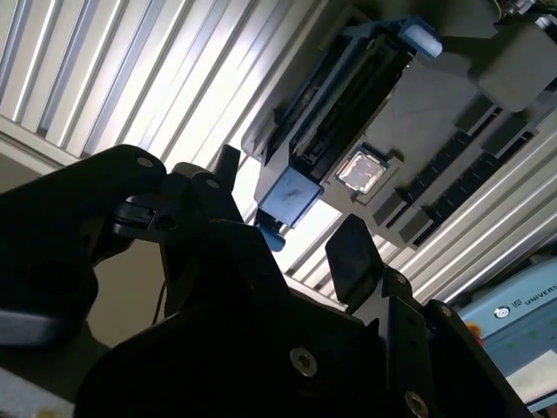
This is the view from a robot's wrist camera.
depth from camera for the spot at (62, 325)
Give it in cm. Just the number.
5.5
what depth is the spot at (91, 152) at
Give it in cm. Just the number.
31.7
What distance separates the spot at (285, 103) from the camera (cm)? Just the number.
29.4
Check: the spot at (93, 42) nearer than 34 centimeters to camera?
Yes
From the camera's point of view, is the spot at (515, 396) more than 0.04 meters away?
Yes
